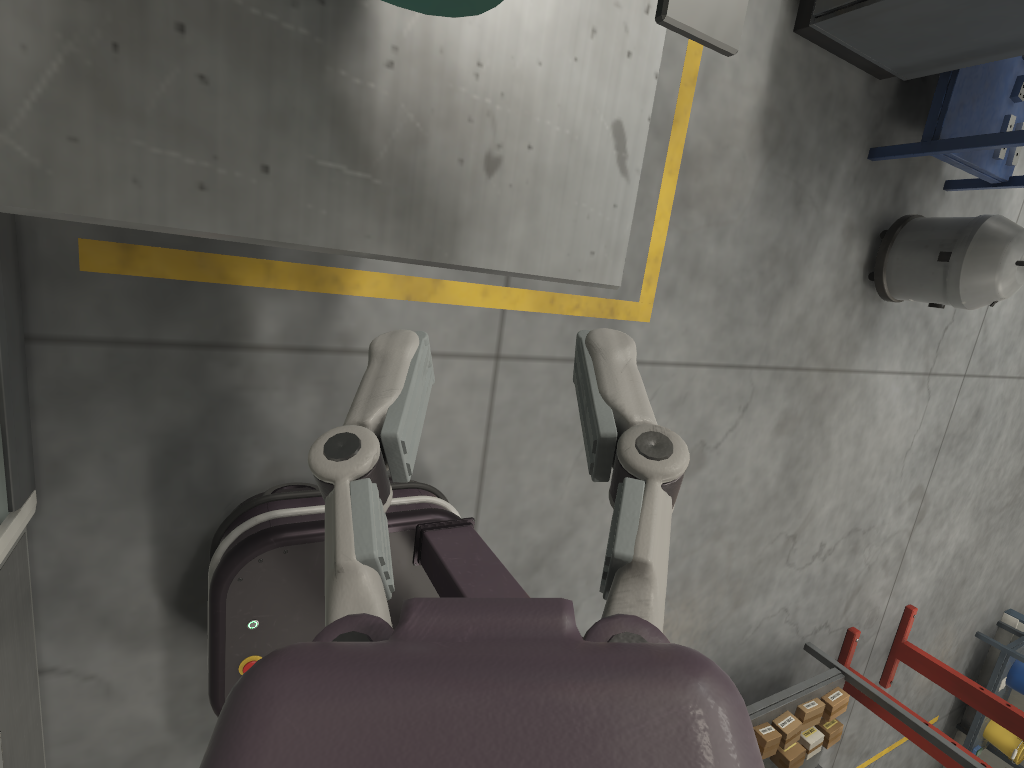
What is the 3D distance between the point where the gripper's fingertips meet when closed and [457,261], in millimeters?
319

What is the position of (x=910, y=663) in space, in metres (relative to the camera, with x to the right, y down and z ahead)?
(2.518, 1.766, 3.278)

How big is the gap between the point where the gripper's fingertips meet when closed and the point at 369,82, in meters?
0.329

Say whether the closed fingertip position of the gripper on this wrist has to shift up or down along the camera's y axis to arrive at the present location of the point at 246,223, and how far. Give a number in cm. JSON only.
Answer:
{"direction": "up", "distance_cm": 10.6}

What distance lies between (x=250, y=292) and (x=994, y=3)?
1.968 meters

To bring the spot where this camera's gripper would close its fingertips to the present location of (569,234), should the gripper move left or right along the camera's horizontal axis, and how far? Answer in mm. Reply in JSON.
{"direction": "right", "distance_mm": 54}

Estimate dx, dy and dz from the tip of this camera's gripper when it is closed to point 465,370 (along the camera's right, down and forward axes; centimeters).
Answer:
(-12.4, -3.6, 129.1)

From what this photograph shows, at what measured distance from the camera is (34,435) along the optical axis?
101.0 cm

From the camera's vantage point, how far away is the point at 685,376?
1819mm

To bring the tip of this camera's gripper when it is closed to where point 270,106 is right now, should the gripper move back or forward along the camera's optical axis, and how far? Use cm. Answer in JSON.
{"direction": "forward", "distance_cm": 21.4}

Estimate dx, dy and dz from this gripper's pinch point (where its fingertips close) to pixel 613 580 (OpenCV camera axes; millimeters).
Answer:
(18, 31, -40)

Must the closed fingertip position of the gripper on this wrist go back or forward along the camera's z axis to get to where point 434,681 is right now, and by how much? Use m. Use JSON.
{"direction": "back", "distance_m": 0.066}

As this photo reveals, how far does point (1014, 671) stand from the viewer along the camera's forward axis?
159.47 inches

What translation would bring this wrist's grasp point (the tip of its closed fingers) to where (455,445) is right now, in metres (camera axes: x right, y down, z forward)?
(-0.156, 0.173, 1.337)

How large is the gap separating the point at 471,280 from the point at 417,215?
0.966 meters

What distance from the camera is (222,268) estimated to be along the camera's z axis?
42.67 inches

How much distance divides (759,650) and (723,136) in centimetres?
237.2

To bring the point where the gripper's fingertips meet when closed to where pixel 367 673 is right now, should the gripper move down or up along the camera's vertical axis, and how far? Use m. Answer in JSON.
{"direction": "down", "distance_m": 0.031}

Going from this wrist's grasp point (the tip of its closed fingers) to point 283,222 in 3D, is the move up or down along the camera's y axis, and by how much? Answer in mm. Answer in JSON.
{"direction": "up", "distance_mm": 110}

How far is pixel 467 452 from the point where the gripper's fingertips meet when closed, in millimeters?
1381
